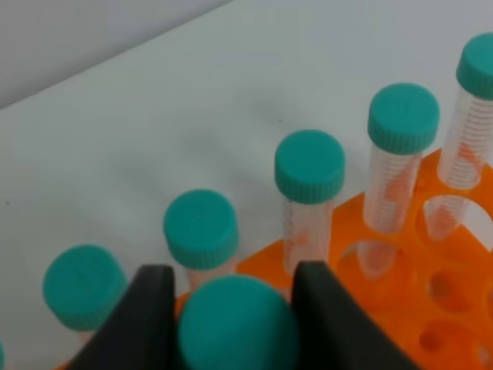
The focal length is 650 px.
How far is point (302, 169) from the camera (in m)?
0.195
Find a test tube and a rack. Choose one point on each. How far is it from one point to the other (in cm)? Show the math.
Test tube: at (235, 335), depth: about 10.2 cm
Rack: at (471, 321), depth: about 23.2 cm
Gap across the image: about 9.2 cm
Depth gap = 23.2 - 10.2 = 13.0 cm
Total distance = sqrt(gap across the image^2 + depth gap^2) = sqrt(9.2^2 + 13.0^2) = 15.9 cm
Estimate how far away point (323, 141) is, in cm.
20.0
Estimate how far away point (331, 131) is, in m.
0.354
